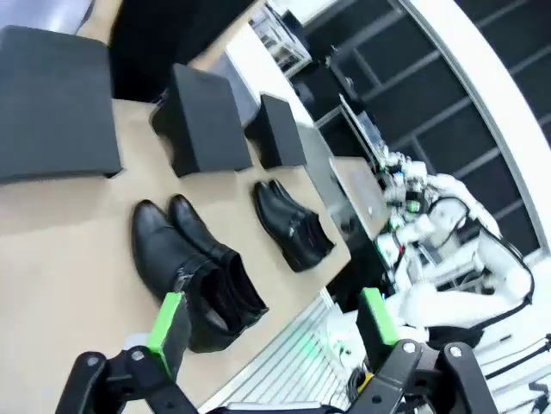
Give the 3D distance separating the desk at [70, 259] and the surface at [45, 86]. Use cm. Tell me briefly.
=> Approximately 24.9 cm.
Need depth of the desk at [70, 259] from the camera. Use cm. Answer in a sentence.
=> I'd estimate 36.8 cm.
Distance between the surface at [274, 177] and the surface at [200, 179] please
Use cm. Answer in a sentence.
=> It comes to 34.5 cm.
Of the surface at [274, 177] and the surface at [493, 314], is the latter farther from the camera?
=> No.
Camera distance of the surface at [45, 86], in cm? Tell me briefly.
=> 33.2 cm or so.
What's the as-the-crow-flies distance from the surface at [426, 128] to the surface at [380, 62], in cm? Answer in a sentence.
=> They're about 135.5 cm apart.
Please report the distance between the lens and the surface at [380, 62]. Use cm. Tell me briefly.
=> Roughly 460.2 cm from the viewpoint.
